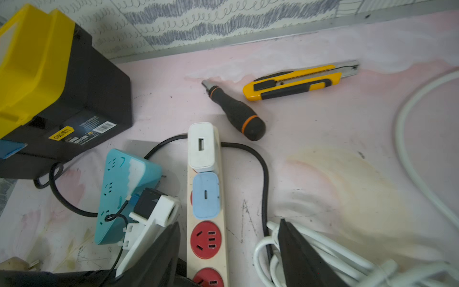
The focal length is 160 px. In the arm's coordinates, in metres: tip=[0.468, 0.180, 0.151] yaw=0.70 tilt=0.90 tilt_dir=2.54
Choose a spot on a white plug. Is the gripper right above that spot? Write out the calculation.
White plug: at (200, 145)
Going straight down, the gripper lands at: (260, 221)
Offset right in the image ~ -0.042 m
Offset up in the image ~ 0.069 m
Image right, in the arm's axes = (cos(yaw), sin(yaw)) = (cos(0.70), sin(0.70)) = (0.765, 0.644)
Image up, in the arm's axes = (-sin(yaw), cos(yaw)) = (-0.644, 0.765)
Move = offset right * image right + offset up * image up = -0.042 * (0.765, 0.644) + 0.069 * (-0.644, 0.765) = (-0.077, 0.026) m
Goal = tip + move = (0.468, 0.180) + (-0.077, 0.026) = (0.391, 0.206) m
Distance to move = sqrt((-0.077)**2 + 0.026**2) = 0.081 m
Lined up (within 0.02 m)? 0.081 >= 0.02, so no
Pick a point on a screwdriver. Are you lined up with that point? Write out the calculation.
Screwdriver: at (236, 112)
Going straight down, the gripper lands at: (260, 221)
Offset right in the image ~ -0.020 m
Offset up in the image ~ 0.136 m
Image right, in the arm's axes = (cos(yaw), sin(yaw)) = (cos(0.70), sin(0.70)) = (0.765, 0.644)
Image up, in the arm's axes = (-sin(yaw), cos(yaw)) = (-0.644, 0.765)
Move = offset right * image right + offset up * image up = -0.020 * (0.765, 0.644) + 0.136 * (-0.644, 0.765) = (-0.103, 0.091) m
Goal = tip + move = (0.468, 0.180) + (-0.103, 0.091) = (0.365, 0.271) m
Distance to move = sqrt((-0.103)**2 + 0.091**2) = 0.137 m
Lined up (within 0.02 m)? 0.137 >= 0.02, so no
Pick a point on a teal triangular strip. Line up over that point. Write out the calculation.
Teal triangular strip: at (121, 194)
Going straight down, the gripper lands at: (260, 221)
Offset right in the image ~ -0.205 m
Offset up in the image ~ 0.033 m
Image right, in the arm's axes = (cos(yaw), sin(yaw)) = (cos(0.70), sin(0.70)) = (0.765, 0.644)
Image up, in the arm's axes = (-sin(yaw), cos(yaw)) = (-0.644, 0.765)
Move = offset right * image right + offset up * image up = -0.205 * (0.765, 0.644) + 0.033 * (-0.644, 0.765) = (-0.178, -0.107) m
Goal = tip + move = (0.468, 0.180) + (-0.178, -0.107) = (0.290, 0.073) m
Distance to move = sqrt((-0.178)**2 + (-0.107)**2) = 0.208 m
Lined up before the move (within 0.02 m)? 0.208 >= 0.02, so no
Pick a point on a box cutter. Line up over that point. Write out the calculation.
Box cutter: at (297, 82)
Going straight down, the gripper lands at: (260, 221)
Offset right in the image ~ 0.069 m
Offset up in the image ~ 0.171 m
Image right, in the arm's axes = (cos(yaw), sin(yaw)) = (cos(0.70), sin(0.70)) = (0.765, 0.644)
Image up, in the arm's axes = (-sin(yaw), cos(yaw)) = (-0.644, 0.765)
Move = offset right * image right + offset up * image up = 0.069 * (0.765, 0.644) + 0.171 * (-0.644, 0.765) = (-0.057, 0.175) m
Goal = tip + move = (0.468, 0.180) + (-0.057, 0.175) = (0.411, 0.355) m
Distance to move = sqrt((-0.057)**2 + 0.175**2) = 0.184 m
Lined up before the move (within 0.02 m)? 0.184 >= 0.02, so no
